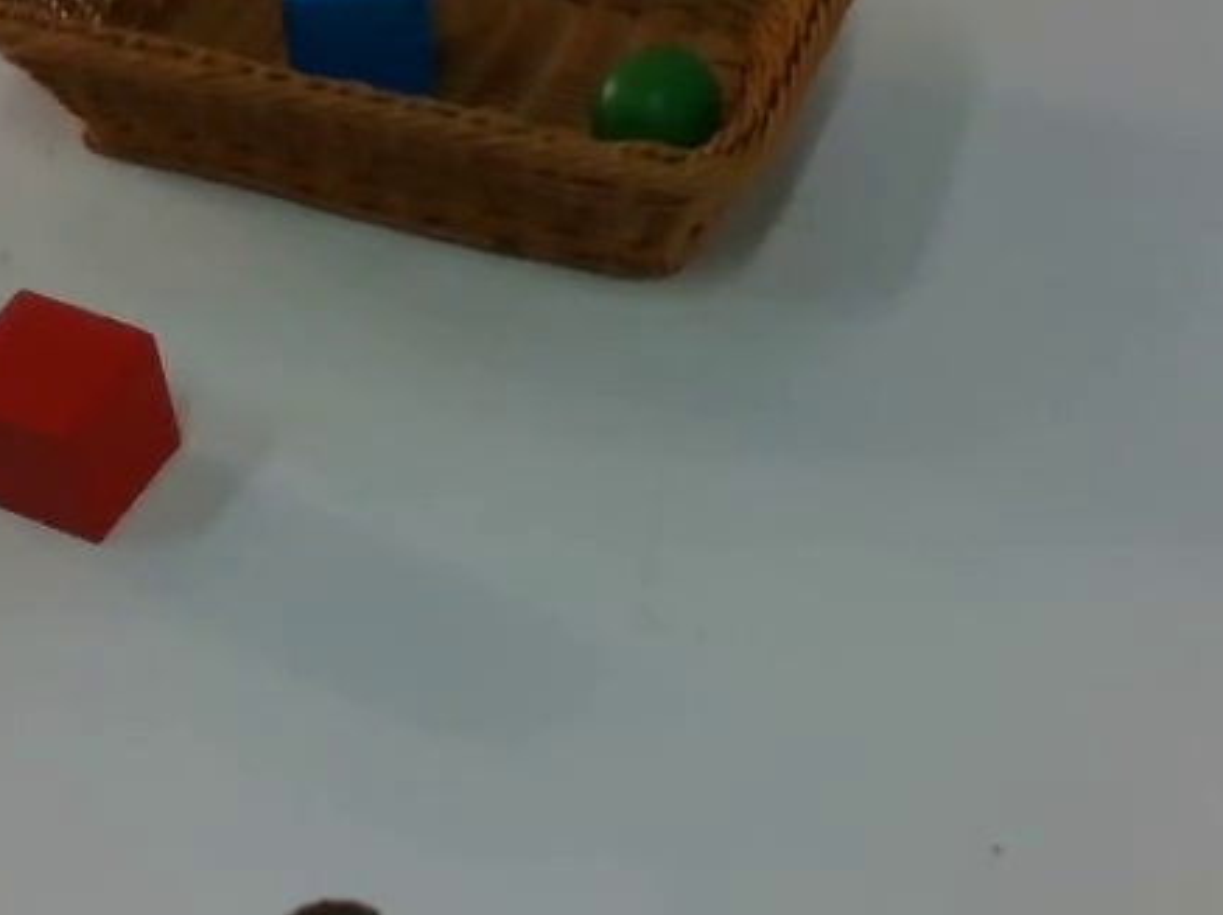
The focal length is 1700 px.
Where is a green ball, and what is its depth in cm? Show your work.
Pixel: (656, 93)
Opposite edges: (599, 88), (727, 103)
Apparent size = √((727 - 599)² + (103 - 88)²) = 129 px
True size ≈ 4.3 cm
Depth = focal length × true size / apparent size = 1700 × 4.3 / 129 = 56.7 cm
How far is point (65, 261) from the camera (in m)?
0.606
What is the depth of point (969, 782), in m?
0.456
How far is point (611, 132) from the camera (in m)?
0.579
